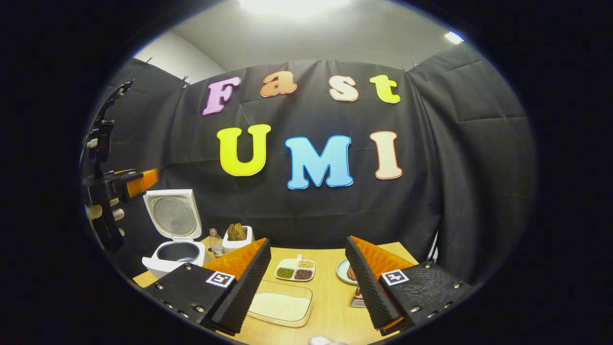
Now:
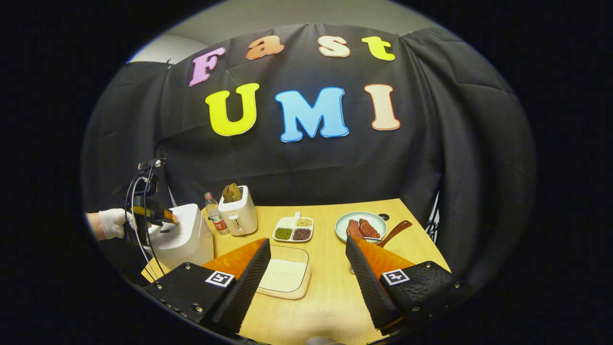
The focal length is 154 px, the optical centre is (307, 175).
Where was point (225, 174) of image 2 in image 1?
[230, 212]
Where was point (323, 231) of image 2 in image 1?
[324, 272]
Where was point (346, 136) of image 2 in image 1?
[350, 186]
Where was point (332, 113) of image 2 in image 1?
[338, 163]
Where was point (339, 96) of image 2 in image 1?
[346, 145]
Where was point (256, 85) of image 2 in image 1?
[268, 127]
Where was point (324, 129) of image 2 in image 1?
[330, 178]
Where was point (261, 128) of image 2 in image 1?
[269, 171]
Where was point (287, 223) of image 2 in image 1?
[288, 264]
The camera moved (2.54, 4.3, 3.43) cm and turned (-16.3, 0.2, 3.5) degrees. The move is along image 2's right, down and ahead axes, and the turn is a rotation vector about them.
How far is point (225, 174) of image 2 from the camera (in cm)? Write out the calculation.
In image 1: (230, 212)
Lens distortion: too large to triangulate
Depth ≈ 77.9 cm
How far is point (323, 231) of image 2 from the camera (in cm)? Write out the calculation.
In image 1: (324, 272)
Lens distortion: too large to triangulate
Depth ≈ 55.1 cm
